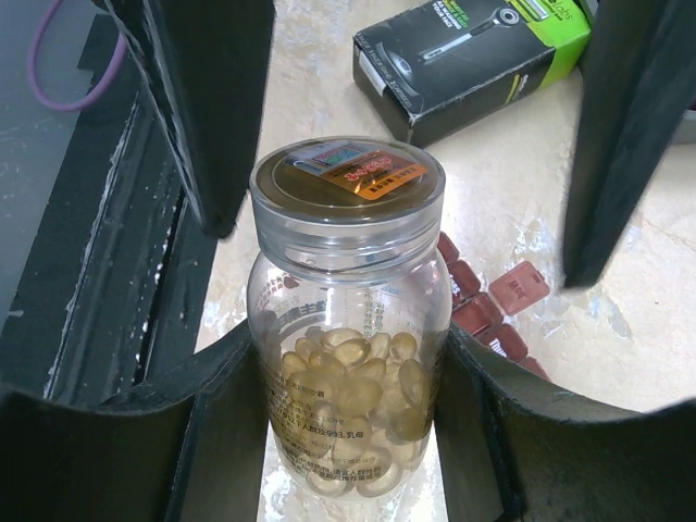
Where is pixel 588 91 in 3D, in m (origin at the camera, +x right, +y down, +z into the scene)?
(0.047, -0.036, 0.086)

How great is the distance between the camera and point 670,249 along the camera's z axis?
1.149 feet

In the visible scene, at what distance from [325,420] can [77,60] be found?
1.530 ft

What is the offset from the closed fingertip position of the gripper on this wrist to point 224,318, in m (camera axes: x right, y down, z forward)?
(-0.104, 0.022, 0.192)

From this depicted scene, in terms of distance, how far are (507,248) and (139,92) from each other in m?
0.363

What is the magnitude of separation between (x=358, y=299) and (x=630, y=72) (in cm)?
5.9

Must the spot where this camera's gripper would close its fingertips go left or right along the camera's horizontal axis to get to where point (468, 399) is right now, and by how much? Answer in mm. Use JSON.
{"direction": "right", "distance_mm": 26}

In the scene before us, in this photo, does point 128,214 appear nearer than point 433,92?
No

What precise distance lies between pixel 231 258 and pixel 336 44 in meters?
0.236

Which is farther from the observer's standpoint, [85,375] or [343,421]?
[85,375]

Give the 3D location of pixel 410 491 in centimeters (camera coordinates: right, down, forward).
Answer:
(3.8, 15.9, 30.2)

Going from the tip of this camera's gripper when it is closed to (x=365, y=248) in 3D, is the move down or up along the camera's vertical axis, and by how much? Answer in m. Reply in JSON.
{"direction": "up", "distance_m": 0.021}

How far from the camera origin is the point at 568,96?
39.5 cm

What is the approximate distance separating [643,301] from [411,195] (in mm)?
340

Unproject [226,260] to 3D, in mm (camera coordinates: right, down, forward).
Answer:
(-108, -6, 355)

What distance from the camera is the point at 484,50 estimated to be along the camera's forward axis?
0.346m

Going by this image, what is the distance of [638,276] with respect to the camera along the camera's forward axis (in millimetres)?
344

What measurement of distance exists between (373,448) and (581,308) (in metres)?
0.288

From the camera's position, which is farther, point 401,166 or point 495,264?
point 495,264

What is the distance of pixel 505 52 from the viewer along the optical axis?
34.5 centimetres

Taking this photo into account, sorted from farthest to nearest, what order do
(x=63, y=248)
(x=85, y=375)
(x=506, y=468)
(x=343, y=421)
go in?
1. (x=63, y=248)
2. (x=85, y=375)
3. (x=343, y=421)
4. (x=506, y=468)

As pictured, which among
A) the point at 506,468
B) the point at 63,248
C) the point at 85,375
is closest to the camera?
the point at 506,468

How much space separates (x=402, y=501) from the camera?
30.0cm

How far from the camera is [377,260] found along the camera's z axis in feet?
0.266

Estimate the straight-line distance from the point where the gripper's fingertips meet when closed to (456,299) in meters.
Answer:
0.185

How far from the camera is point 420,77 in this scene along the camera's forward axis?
1.117 ft

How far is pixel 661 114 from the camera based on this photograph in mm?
65
